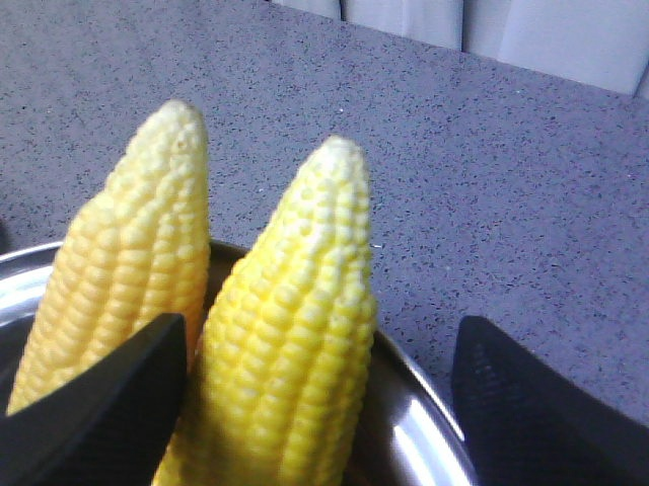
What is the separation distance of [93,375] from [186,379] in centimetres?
3.1

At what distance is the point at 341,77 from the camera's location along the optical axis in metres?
0.430

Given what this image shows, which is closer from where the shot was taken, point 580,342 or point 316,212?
point 316,212

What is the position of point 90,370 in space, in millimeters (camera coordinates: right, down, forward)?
(-41, 25, 90)

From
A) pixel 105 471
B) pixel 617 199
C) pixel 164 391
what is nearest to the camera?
pixel 105 471

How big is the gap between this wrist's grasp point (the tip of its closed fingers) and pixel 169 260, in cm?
4.4

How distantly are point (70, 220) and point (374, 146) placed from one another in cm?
22.7

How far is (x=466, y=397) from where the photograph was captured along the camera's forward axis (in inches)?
4.41

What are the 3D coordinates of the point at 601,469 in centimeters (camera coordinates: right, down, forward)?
(3.4, 3.0, 6.4)

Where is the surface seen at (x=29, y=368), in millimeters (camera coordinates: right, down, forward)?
(-74, 35, 128)

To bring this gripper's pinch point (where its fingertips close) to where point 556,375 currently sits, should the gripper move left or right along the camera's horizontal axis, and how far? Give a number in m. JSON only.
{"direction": "right", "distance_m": 0.042}

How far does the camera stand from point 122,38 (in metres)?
0.501

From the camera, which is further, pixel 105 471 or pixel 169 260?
pixel 169 260

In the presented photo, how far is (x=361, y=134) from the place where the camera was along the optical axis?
1.271ft

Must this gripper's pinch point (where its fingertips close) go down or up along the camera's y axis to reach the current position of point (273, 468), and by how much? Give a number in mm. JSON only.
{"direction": "down", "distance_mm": 21}

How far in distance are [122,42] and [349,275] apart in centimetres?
47.8

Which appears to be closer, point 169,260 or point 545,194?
point 169,260

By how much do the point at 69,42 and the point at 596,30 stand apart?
47.0 cm

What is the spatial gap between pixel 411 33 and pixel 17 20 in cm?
42.2

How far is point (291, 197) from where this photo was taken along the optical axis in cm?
11.4

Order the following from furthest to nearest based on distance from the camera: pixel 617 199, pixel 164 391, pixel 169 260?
1. pixel 617 199
2. pixel 169 260
3. pixel 164 391

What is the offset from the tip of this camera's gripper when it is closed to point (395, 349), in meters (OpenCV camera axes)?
(0.020, 0.005, 0.023)

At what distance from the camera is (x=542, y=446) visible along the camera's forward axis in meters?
0.080

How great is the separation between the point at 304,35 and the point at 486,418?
0.430 m

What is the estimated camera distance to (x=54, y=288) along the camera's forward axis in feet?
0.414

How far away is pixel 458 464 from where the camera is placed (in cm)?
13.1

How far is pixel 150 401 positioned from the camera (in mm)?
96
